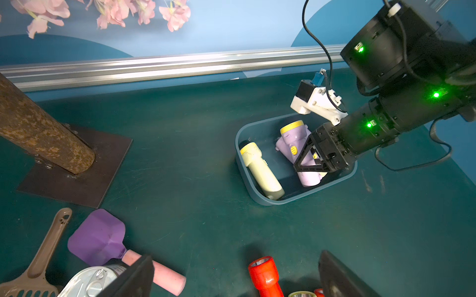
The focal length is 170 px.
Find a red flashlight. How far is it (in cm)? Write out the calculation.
Position in the image: (265, 278)
Edges: (253, 283), (278, 275)
Span in the image = √((278 − 253)² + (283 − 275)²) = 26 px
Real span ≈ 4.2 cm
Depth = focal length × real span / span in the image = 170 × 4.2 / 26 = 27.5 cm
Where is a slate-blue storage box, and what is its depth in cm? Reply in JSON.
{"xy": [241, 164], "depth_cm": 30.4}
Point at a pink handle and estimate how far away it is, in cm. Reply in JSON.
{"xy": [167, 278], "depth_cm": 24.8}
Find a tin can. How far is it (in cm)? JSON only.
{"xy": [95, 280], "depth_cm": 21.1}
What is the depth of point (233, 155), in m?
0.377
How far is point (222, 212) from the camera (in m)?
0.323
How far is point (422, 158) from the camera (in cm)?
46.4
